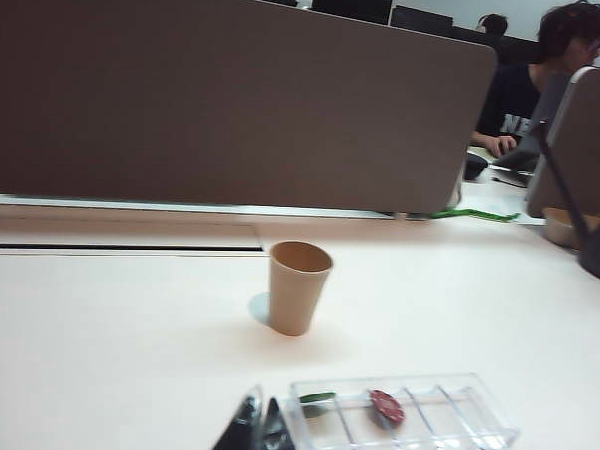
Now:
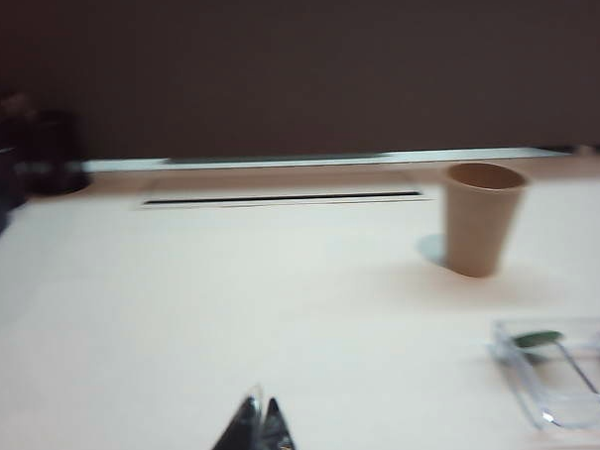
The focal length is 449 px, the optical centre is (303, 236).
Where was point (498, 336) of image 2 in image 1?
[290, 394]
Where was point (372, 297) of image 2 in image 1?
[199, 357]
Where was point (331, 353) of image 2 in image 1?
[152, 414]
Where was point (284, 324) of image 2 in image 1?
[112, 386]
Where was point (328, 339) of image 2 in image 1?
[152, 400]
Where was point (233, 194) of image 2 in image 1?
[80, 240]
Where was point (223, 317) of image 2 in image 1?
[53, 380]
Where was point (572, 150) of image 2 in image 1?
[391, 214]
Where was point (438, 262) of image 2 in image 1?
[263, 321]
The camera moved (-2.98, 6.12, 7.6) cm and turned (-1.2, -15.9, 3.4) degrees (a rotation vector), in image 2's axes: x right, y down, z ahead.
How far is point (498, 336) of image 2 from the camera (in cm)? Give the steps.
Match in image 1: (290, 394)
Lens distortion: small
Corrected for the turn = (290, 394) rotated by (1.2, 15.9, -3.4) degrees = (426, 385)
Shift in x = 426 - 498 = -72 px
Pixels from centre = 426 - 303 = 123 px
Depth = (focal length · move right - pixels from centre · move ahead) / shift = (449 · (-2.98) - 123 · 7.6) / (-72) = (-1338.02 - 934.8) / (-72) = -2272.82 / (-72) = 31.6 cm
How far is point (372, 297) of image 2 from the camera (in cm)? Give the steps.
Match in image 1: (199, 357)
Lens distortion: small
Corrected for the turn = (199, 357) rotated by (1.2, 15.9, -3.4) degrees = (332, 346)
Shift in y = 346 - 297 = 49 px
Pixels from centre = 346 - 236 = 110 px
Depth = (focal length · move down - pixels from centre · move ahead) / shift = (449 · 6.12 - 110 · 7.6) / 49 = (2747.88 - 836) / 49 = 1911.88 / 49 = 39.0 cm
